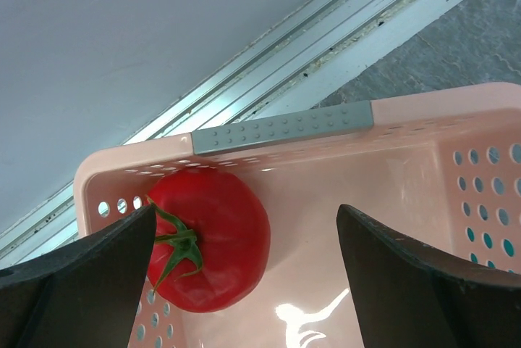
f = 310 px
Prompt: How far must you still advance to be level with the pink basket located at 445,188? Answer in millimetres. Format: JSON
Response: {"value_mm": 34}

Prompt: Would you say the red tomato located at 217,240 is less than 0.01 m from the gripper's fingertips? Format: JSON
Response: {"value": false}

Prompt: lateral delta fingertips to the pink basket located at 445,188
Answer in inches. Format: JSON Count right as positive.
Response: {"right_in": 5}

